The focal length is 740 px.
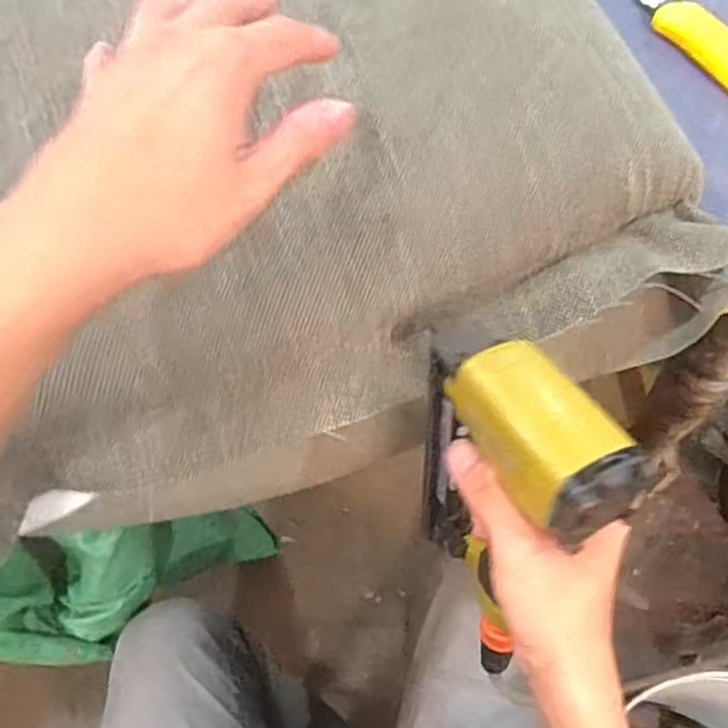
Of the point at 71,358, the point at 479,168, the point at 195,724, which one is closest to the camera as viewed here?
the point at 71,358

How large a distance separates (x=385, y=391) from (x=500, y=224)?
0.347 ft

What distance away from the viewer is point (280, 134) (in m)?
0.32

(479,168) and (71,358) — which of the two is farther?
(479,168)

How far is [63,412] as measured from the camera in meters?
0.36

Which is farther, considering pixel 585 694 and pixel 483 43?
pixel 483 43

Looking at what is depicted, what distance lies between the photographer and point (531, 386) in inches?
12.63

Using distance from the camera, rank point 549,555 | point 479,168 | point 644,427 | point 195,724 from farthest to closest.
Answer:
point 644,427 → point 195,724 → point 479,168 → point 549,555

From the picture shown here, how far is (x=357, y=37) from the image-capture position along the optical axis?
0.43 m

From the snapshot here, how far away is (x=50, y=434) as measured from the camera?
1.179ft

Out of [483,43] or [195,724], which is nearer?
[483,43]

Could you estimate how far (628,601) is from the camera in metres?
1.07

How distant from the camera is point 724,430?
121.4 centimetres

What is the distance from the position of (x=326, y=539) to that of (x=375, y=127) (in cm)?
84.8

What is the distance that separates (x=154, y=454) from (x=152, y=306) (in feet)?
0.24

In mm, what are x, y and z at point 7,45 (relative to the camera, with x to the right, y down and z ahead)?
(-189, -167, 442)

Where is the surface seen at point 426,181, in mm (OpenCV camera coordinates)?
(34, -92, 397)

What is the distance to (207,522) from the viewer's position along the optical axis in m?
0.73

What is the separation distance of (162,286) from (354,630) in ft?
2.62

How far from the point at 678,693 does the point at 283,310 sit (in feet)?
2.81

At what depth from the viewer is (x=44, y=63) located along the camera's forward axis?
0.44 m

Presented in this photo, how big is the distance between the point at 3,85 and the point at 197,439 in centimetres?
21.4

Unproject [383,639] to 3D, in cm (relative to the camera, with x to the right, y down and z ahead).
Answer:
(2.8, 40.0, 101.9)
